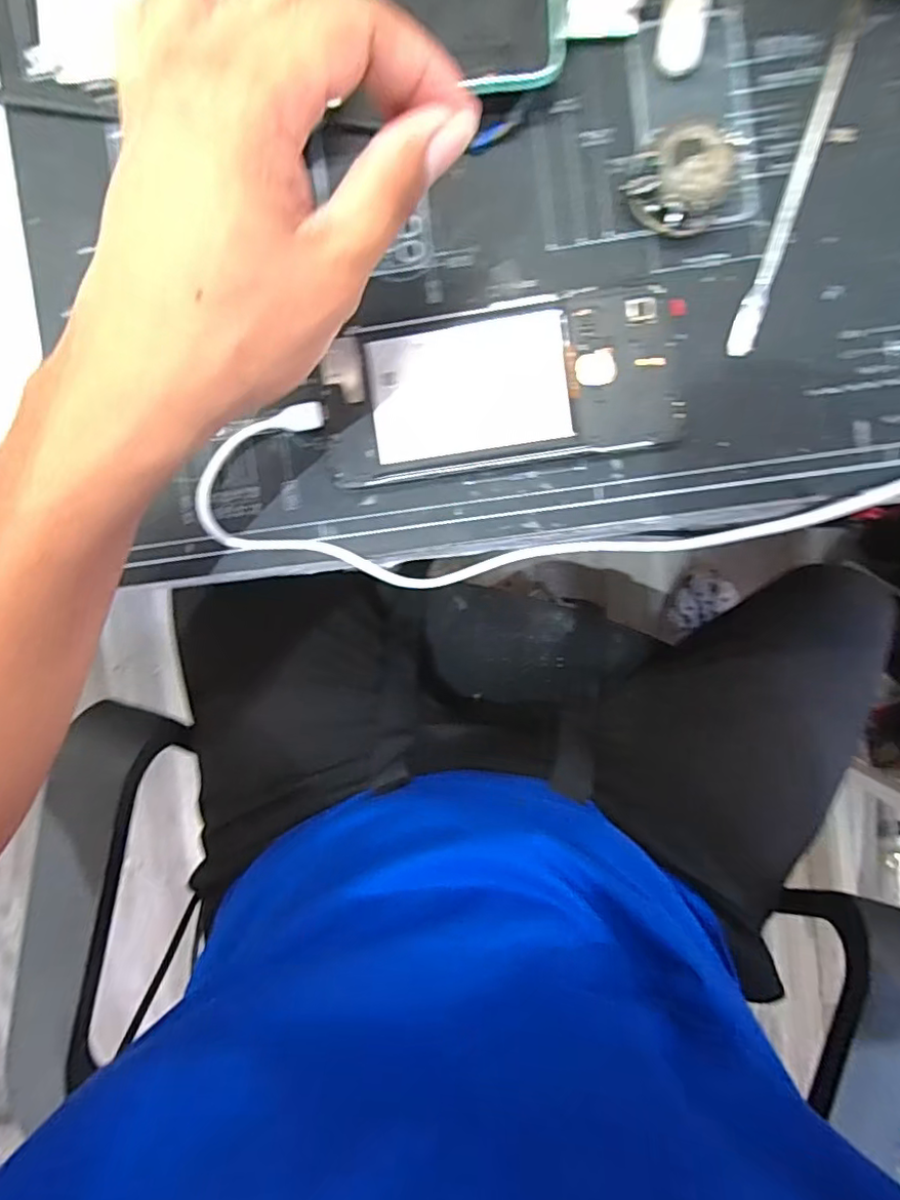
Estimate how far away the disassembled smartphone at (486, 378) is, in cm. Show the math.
Edges: (332, 443), (681, 394)
True span across the view ≈ 15.9 cm
Apparent span = sqrt((681 - 332)^2 + (443 - 394)^2) = 352 px
Focal length ≈ 610 px
Distance = focal length * true span / apparent span = 610 * 15.9 / 352 = 27.6 cm
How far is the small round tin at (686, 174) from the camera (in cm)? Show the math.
Edges: (620, 185), (734, 184)
True span across the view ≈ 4.8 cm
Apparent span = sqrt((734 - 620)^2 + (185 - 184)^2) = 114 px
Distance = focal length * true span / apparent span = 610 * 4.8 / 114 = 25.7 cm
